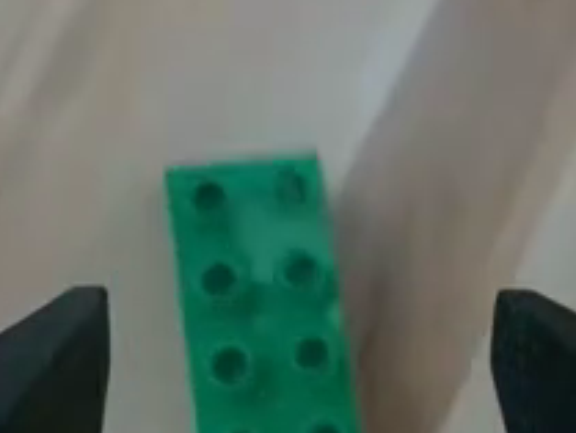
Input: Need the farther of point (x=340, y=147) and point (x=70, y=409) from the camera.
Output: Point (x=340, y=147)
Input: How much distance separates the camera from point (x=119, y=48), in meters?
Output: 0.196 m
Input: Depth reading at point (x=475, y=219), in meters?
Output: 0.203 m
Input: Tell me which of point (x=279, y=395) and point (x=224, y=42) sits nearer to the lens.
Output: Point (x=279, y=395)
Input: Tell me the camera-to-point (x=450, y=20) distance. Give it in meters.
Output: 0.207 m
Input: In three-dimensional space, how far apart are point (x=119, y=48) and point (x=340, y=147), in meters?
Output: 0.054 m
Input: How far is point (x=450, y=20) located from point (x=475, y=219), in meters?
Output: 0.046 m
